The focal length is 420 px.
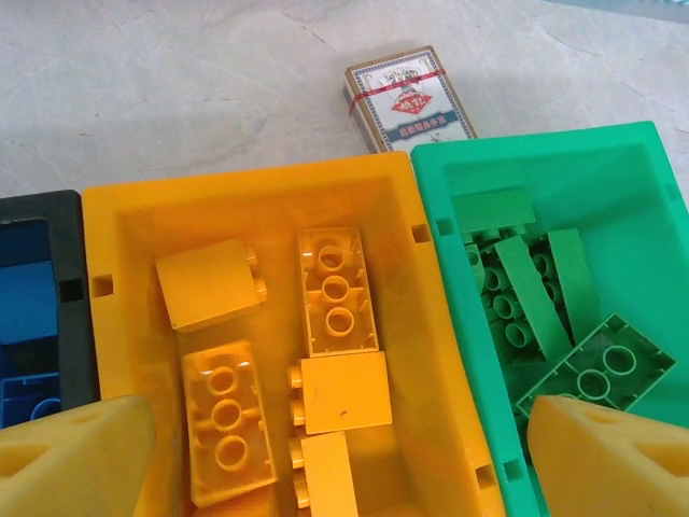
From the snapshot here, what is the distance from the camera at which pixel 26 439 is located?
0.229ft

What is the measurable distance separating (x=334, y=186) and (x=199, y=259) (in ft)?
0.228

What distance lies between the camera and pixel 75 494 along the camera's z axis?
67 mm

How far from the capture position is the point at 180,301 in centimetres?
18.1

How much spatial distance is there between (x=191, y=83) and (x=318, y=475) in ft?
0.707

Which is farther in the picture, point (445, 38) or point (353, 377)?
point (445, 38)

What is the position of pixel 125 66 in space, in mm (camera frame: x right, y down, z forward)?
(-120, -109, 236)

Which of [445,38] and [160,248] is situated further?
[445,38]

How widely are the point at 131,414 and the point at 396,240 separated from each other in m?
0.114

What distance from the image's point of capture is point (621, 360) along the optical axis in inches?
7.44

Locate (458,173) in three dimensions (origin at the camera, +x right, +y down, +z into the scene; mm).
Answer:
(51, -37, 179)

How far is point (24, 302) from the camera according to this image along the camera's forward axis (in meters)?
0.171

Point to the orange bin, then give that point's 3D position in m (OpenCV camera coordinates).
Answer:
(129,204), at (-0.071, -0.019, 0.144)

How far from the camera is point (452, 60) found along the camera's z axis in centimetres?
27.6

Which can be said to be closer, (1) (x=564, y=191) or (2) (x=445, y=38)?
(1) (x=564, y=191)

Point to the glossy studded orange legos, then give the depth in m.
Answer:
(336,291), 0.197 m

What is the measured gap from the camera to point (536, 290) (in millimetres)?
211

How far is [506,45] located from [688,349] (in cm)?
21.5

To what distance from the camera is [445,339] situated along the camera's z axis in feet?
0.505
